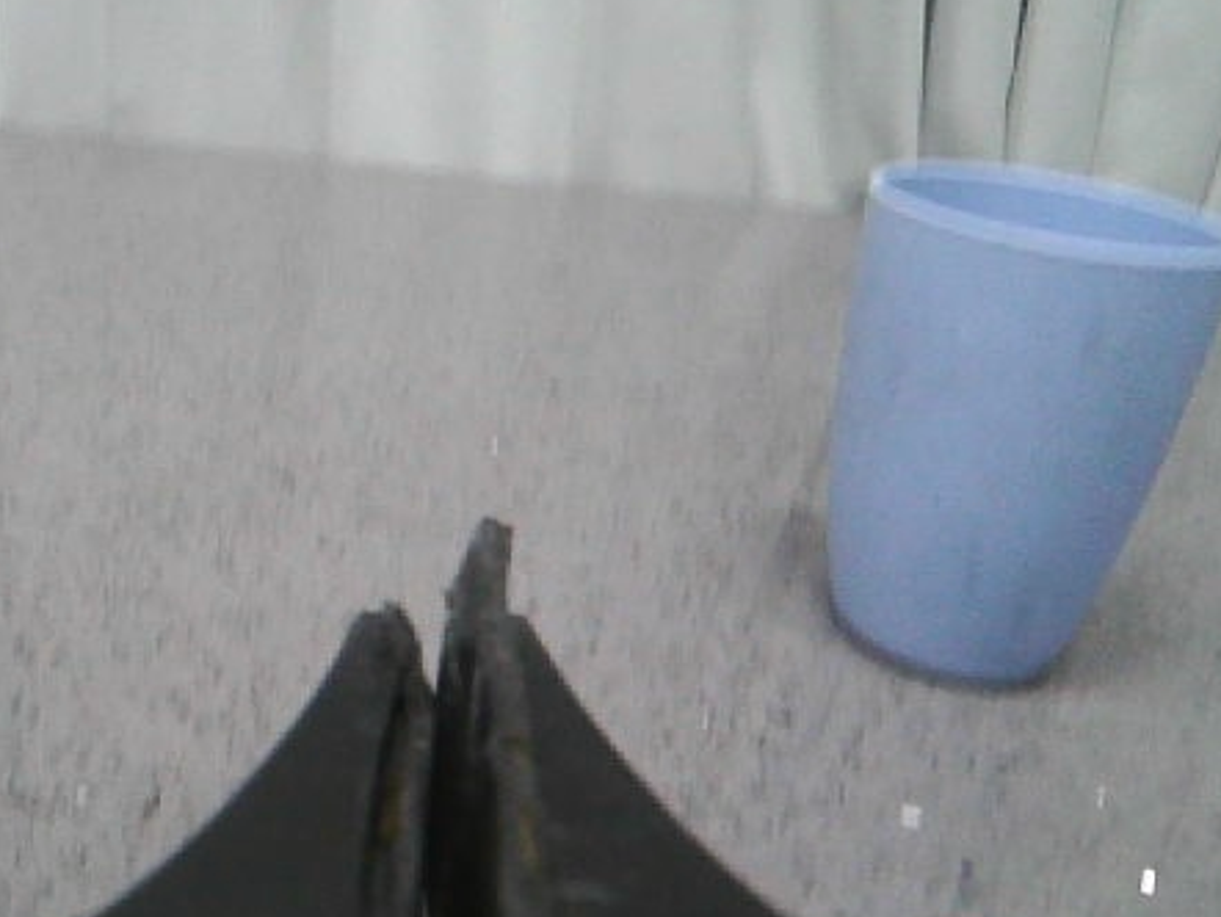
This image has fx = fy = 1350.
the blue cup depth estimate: 27.3 centimetres
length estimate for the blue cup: 12.5 centimetres
